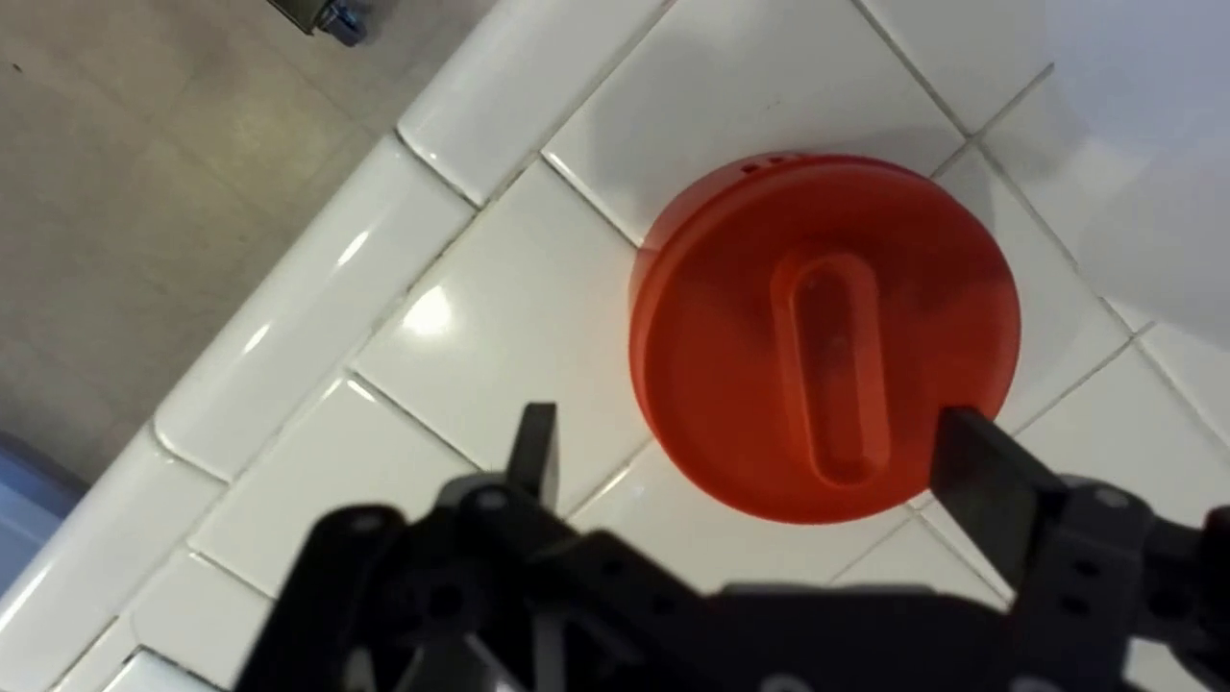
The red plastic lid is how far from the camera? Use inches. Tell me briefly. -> Depth: 8.0 inches.
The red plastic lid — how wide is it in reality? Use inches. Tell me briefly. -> Around 4.6 inches across.
